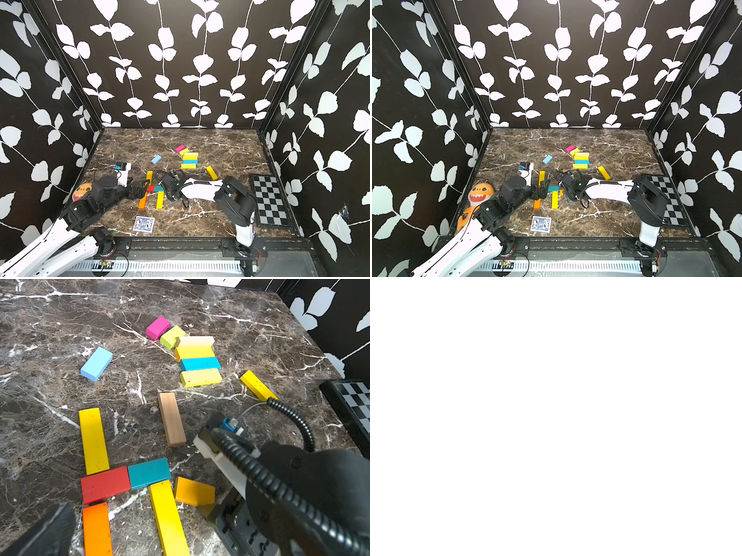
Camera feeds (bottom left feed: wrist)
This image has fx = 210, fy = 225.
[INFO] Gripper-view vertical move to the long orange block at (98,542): down
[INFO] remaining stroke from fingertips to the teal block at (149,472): 154 mm
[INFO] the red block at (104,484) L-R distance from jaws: left 86 mm
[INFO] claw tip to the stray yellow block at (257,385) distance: 424 mm
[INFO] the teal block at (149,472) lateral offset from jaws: left 31 mm
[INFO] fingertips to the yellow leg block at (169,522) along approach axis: 107 mm
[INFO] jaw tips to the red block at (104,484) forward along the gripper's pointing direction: 128 mm
